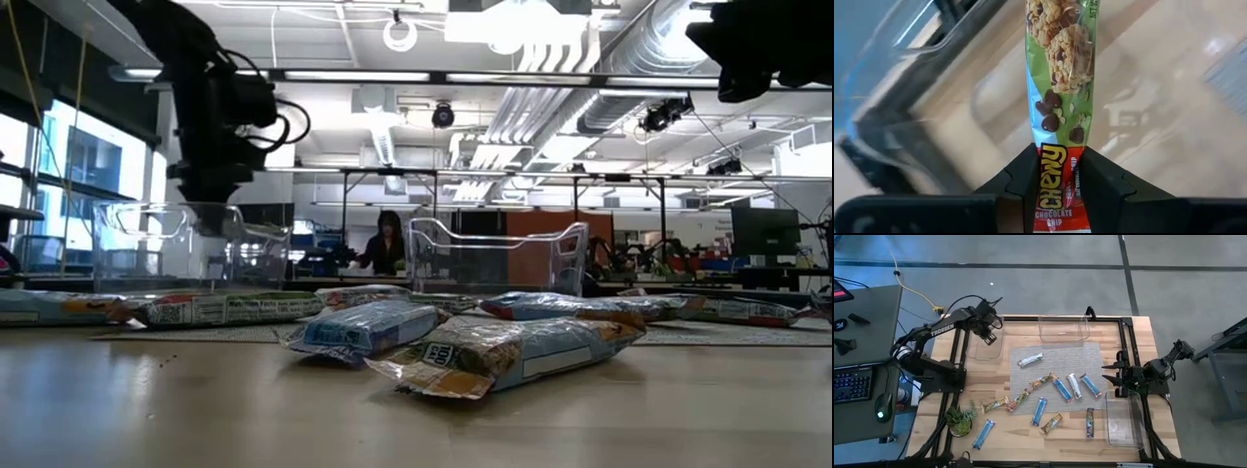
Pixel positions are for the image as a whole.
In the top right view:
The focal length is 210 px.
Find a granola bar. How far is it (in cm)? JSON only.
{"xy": [1060, 78], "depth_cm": 8.1}
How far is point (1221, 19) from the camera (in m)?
0.159
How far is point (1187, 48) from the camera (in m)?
0.166
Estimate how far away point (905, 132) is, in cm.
21.4
